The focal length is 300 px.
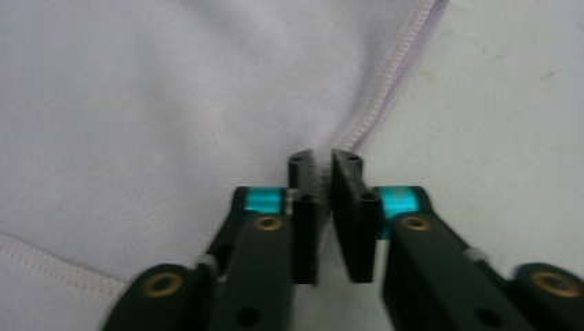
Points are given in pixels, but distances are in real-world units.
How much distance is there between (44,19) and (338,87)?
179 millimetres

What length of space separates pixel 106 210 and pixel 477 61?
0.179 m

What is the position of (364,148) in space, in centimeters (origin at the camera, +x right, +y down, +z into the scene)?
(3.0, -0.7, 12.5)

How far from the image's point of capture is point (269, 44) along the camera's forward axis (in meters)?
0.156

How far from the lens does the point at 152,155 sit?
0.129 m

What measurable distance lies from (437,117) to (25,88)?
7.93 inches

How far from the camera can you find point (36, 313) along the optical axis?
0.102 metres

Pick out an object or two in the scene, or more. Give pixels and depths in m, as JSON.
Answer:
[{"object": "stitched hem", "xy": [393, 83], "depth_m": 0.140}]

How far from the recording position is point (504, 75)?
14.0 cm

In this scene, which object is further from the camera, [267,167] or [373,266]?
[267,167]

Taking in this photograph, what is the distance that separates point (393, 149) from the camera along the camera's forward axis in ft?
0.407

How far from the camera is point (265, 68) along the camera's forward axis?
0.488 feet

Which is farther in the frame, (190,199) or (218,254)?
(190,199)

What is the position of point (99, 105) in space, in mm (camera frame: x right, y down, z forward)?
(-93, -29, 144)

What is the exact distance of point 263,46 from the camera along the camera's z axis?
0.512ft

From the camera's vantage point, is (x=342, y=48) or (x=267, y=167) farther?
(x=342, y=48)

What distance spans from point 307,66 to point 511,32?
0.107 meters

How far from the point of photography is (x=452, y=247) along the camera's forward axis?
0.058 metres
